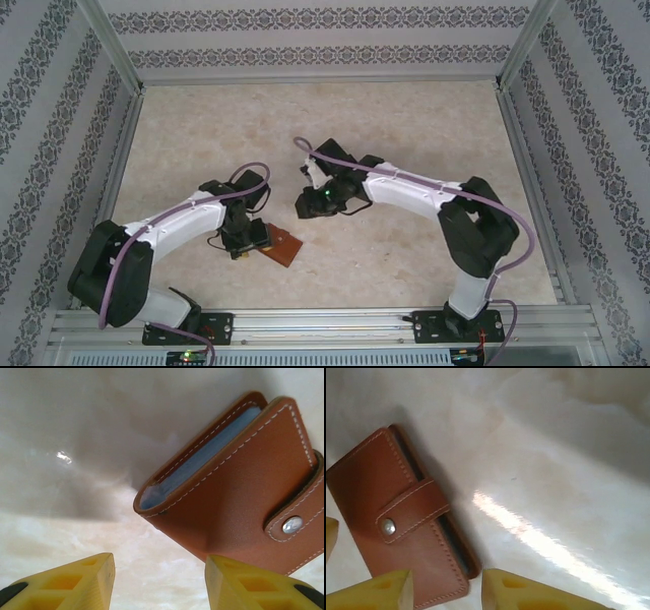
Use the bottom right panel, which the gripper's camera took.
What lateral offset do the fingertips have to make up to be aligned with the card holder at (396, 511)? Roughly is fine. Approximately 3 centimeters to the left.
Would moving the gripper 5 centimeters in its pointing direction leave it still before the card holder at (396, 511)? Yes.
